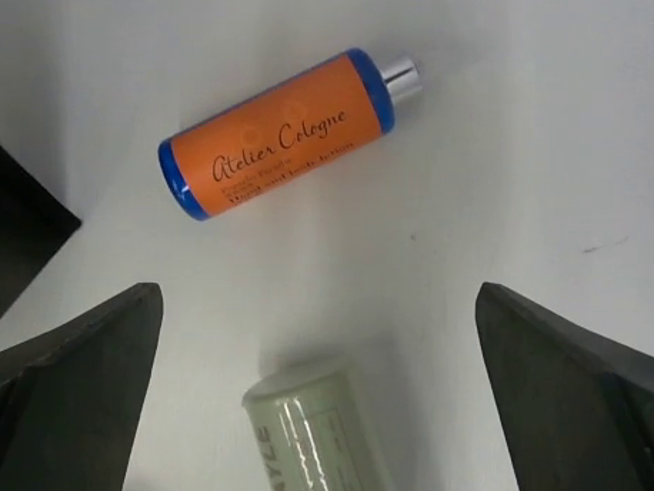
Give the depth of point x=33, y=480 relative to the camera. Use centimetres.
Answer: Point x=33, y=480 sits about 8.7cm away.
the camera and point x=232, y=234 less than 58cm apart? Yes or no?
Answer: yes
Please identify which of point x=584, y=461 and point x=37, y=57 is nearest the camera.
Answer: Point x=584, y=461, I think.
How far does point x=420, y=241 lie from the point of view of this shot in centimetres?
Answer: Approximately 36.2cm.
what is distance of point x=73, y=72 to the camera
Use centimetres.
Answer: About 37.9cm.
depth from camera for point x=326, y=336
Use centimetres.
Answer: 36.7cm from the camera.
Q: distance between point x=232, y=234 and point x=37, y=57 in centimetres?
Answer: It's about 18.6cm.
